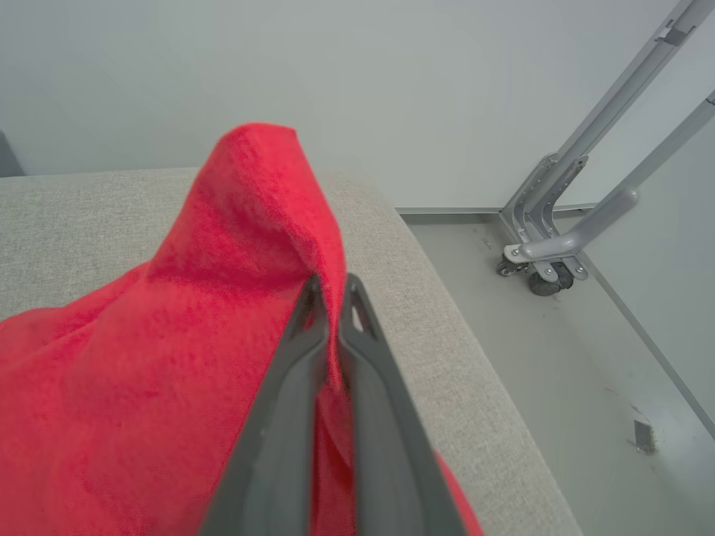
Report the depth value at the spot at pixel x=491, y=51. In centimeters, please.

57.3 centimeters

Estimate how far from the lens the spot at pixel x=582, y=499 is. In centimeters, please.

59.1 centimeters

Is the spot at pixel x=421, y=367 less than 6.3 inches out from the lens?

No

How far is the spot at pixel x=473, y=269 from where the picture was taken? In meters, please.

0.831 meters

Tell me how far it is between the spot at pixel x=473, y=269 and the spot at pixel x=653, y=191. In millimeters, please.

369 millimeters

